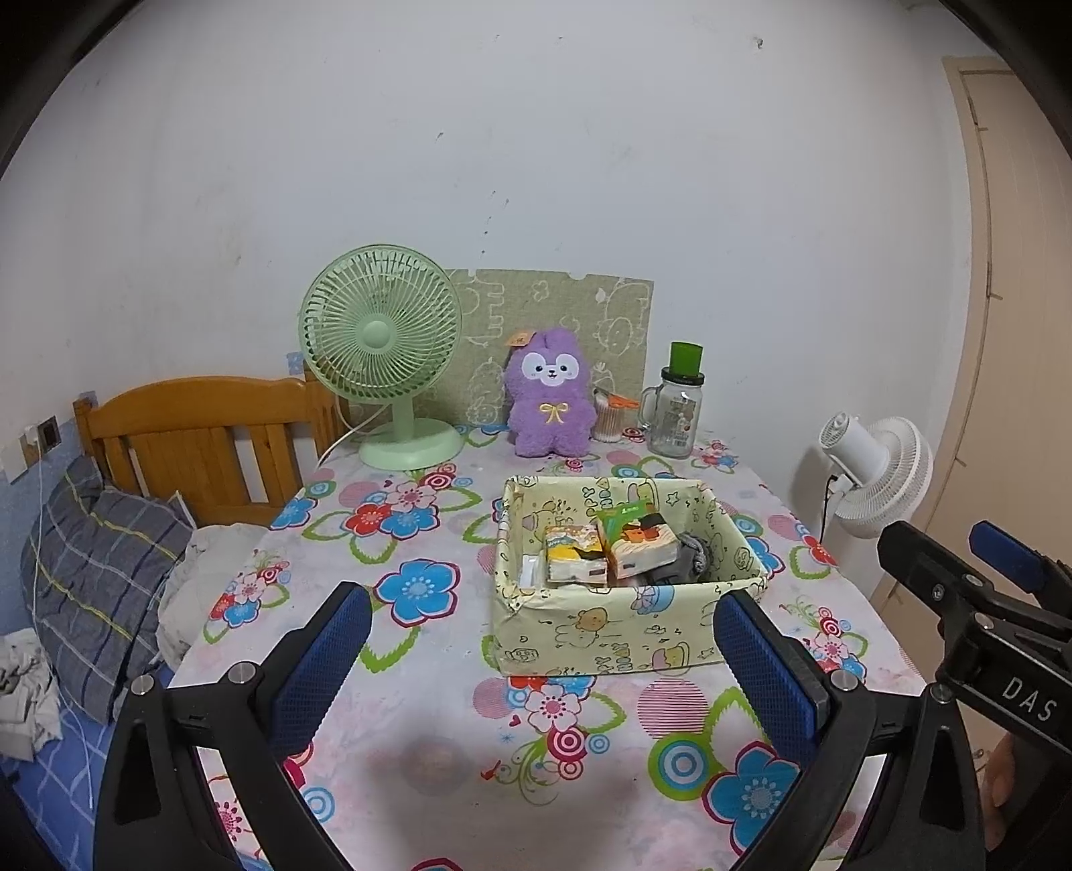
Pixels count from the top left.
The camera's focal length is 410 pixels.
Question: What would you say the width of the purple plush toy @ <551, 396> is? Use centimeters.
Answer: It's about 14 cm across.

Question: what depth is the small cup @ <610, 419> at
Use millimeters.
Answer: Its depth is about 690 mm.

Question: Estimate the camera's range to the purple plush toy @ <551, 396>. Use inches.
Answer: I'd say 25 in.

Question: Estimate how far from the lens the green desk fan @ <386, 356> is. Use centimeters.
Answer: Approximately 47 cm.

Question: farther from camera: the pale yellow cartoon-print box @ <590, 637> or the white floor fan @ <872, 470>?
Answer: The white floor fan, by depth.

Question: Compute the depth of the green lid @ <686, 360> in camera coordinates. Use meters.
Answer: It's roughly 0.60 m from the lens.

